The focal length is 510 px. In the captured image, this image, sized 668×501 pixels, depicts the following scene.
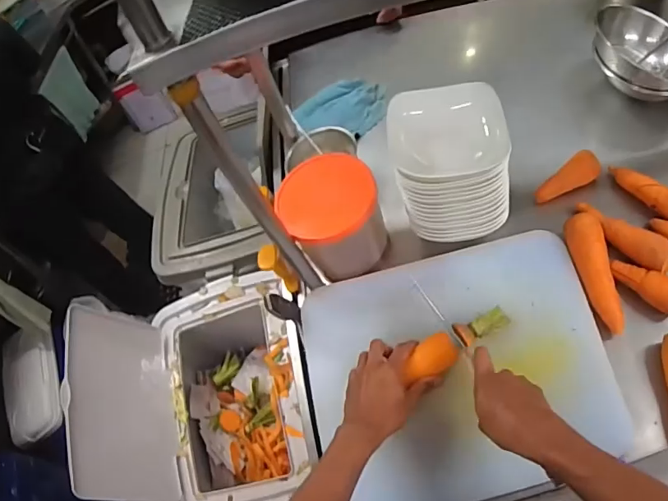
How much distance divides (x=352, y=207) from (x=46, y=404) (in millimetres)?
1382

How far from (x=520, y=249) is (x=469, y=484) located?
0.336 metres

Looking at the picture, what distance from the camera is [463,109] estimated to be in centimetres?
60.8

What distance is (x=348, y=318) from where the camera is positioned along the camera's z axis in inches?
27.31

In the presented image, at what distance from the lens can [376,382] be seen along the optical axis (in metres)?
0.571

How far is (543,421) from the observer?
425 millimetres

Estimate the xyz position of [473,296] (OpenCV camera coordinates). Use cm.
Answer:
(18.6, 6.2, 65.8)

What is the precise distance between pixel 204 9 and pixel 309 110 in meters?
0.590

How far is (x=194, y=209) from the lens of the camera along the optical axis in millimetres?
1266

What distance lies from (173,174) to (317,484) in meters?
1.017

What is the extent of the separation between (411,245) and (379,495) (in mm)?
386

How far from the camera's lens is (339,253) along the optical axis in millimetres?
739

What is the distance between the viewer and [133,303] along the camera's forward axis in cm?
205.2

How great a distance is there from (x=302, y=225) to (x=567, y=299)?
374 millimetres

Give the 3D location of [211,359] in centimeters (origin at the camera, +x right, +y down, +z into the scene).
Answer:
(-30.2, 25.1, 117.0)

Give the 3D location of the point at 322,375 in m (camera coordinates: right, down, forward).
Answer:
(-0.019, 0.168, 0.681)

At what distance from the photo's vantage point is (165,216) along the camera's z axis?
3.978 feet

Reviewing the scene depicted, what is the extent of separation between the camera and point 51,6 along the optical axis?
2008 mm
